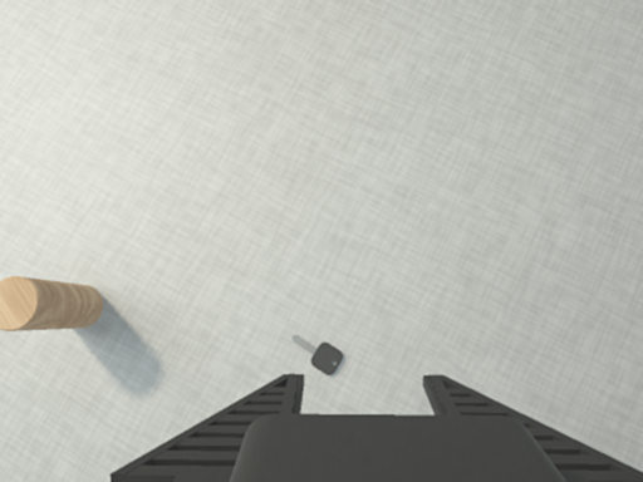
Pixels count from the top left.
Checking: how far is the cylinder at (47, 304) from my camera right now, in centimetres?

That's 32.0 cm.

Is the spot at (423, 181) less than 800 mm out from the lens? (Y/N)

Y.

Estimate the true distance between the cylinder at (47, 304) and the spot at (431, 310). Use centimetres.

About 29.6 cm, straight-line.

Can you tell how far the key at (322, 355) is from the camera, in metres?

Roughly 0.379 m from the viewpoint.

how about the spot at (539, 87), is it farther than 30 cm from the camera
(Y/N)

Y.

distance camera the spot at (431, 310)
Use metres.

I'd estimate 0.385 m.

